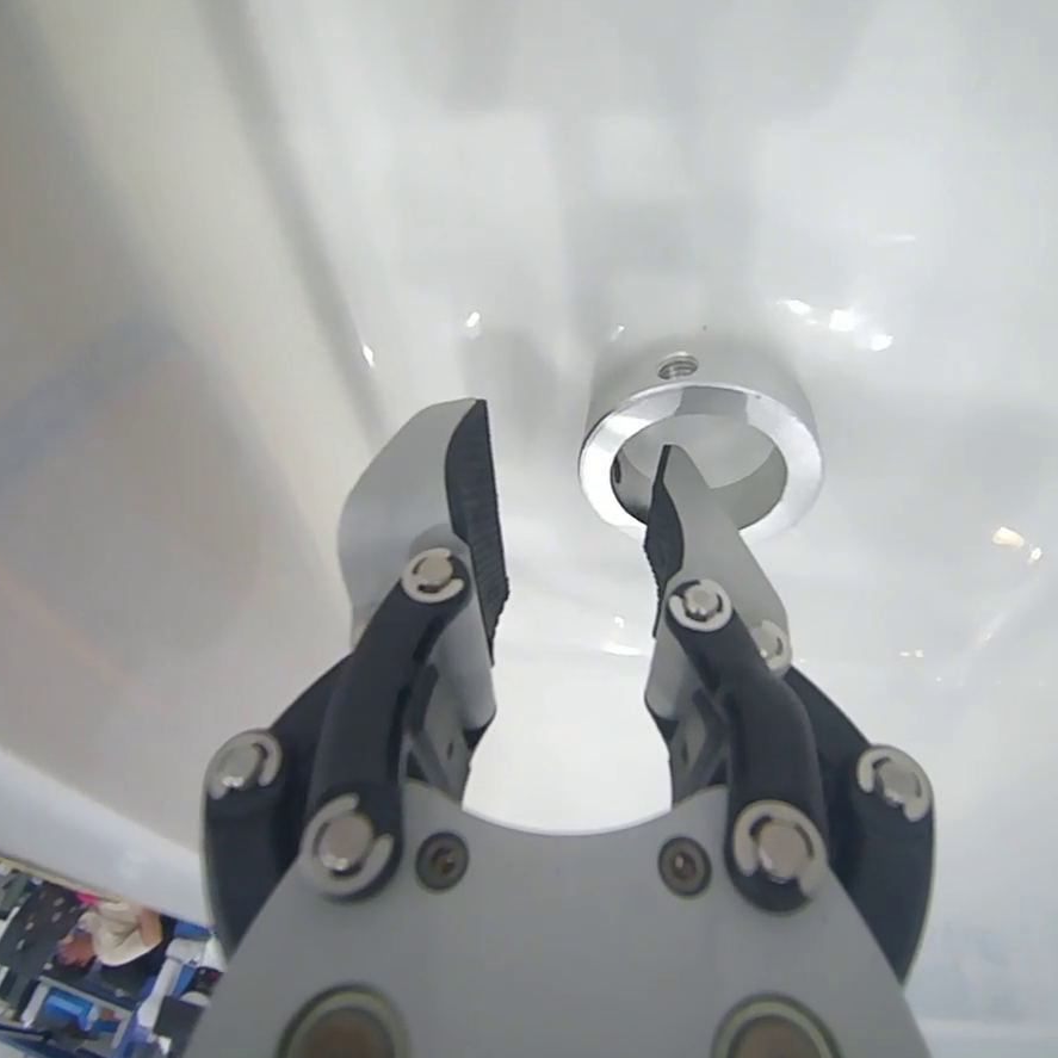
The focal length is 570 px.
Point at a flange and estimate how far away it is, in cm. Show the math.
Position in the image: (721, 402)
Opposite edges: (586, 434), (818, 444)
Size in pixels = sqrt((818 - 586)^2 + (444 - 434)^2) = 232 px
Physical size: about 4.8 cm
Depth = focal length * physical size / size in pixels = 570 * 4.8 / 232 = 11.8 cm
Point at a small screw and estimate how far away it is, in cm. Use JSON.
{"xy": [684, 865], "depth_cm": 5.9}
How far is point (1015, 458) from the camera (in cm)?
12.2
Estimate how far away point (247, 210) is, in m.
0.114
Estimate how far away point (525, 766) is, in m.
0.308
